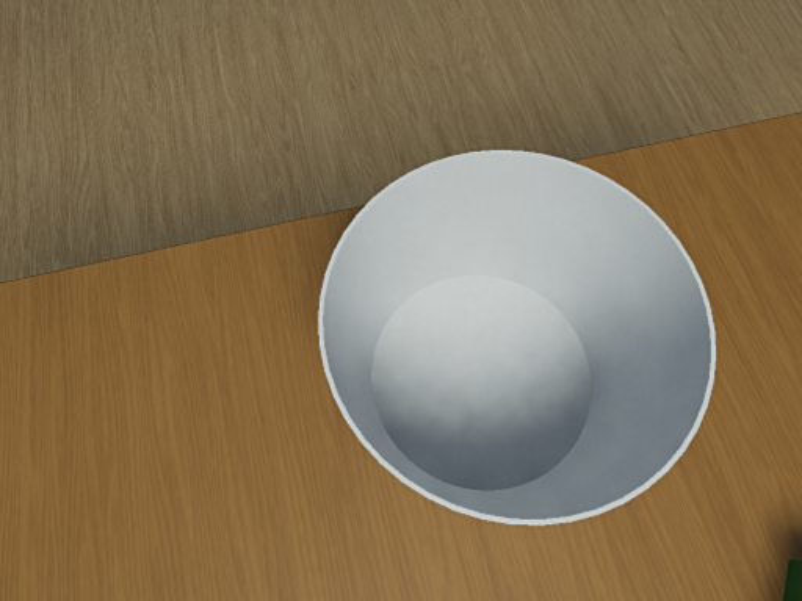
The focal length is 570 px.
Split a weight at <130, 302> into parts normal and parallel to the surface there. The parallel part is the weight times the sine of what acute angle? Approx. 0 deg.
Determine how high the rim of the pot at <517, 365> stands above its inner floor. Approx. 11 centimeters.
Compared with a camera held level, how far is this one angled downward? Approx. 68 deg.
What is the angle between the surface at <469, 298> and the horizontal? Approx. 0 deg.
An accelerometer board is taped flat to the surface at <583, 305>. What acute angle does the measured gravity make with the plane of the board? Approx. 10 deg.
